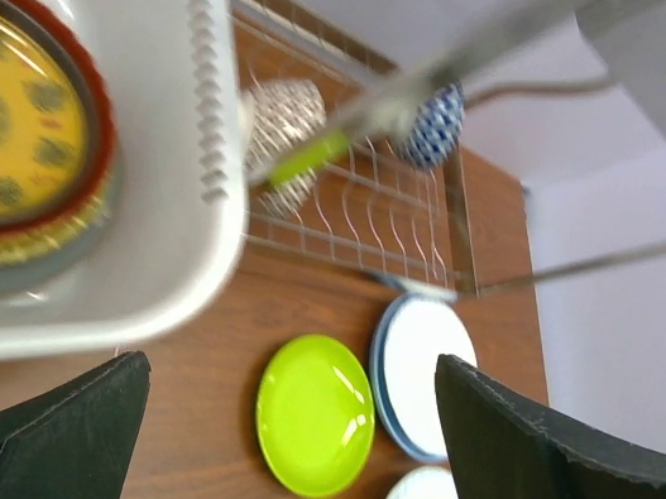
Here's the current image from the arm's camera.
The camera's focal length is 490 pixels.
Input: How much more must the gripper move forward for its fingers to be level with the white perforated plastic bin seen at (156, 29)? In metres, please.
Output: Close to 0.281m.
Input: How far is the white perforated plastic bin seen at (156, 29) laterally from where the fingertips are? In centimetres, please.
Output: For the white perforated plastic bin seen at (156, 29): 10.4cm to the left.
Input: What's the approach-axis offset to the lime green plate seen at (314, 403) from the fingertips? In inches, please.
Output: I'd say 6.0in.
